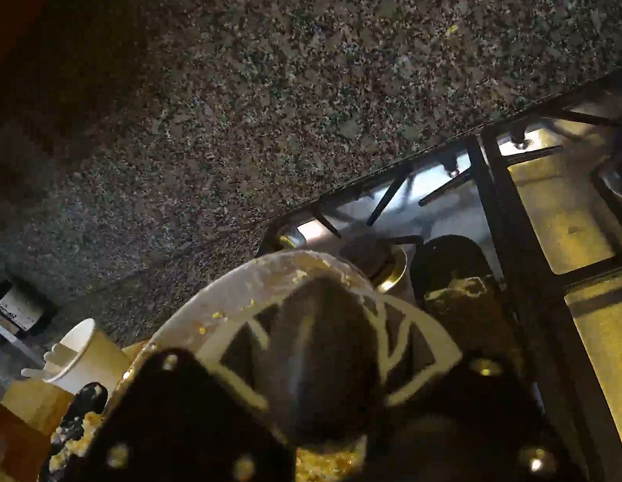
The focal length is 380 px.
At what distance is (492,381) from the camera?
7.4 centimetres

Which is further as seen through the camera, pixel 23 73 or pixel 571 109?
pixel 23 73

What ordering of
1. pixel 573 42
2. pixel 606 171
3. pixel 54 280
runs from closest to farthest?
1. pixel 606 171
2. pixel 573 42
3. pixel 54 280

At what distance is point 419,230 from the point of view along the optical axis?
1.251 ft

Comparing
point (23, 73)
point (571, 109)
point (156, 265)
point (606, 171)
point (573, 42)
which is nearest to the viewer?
point (606, 171)

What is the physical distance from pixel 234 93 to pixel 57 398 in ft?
1.871

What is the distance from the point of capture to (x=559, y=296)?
0.781ft

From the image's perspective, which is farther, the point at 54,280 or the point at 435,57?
the point at 54,280

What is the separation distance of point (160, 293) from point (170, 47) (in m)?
0.416

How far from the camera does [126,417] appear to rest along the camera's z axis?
0.069m

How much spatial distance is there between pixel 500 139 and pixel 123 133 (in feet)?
1.773

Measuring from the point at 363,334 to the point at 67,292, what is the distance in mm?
1029

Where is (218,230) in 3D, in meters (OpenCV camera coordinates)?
(-0.167, -0.016, 0.680)

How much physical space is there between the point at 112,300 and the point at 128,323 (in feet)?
0.498

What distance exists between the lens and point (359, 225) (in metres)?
0.444

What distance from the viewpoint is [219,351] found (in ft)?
0.286

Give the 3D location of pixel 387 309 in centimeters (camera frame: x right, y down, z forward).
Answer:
(2.0, 1.9, 10.3)

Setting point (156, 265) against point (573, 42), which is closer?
point (573, 42)

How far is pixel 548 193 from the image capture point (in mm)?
314

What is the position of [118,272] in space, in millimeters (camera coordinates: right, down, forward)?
(-417, 73, 813)

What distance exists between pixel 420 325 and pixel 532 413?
3.3 cm

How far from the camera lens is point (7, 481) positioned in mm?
483

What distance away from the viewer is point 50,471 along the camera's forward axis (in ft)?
0.707
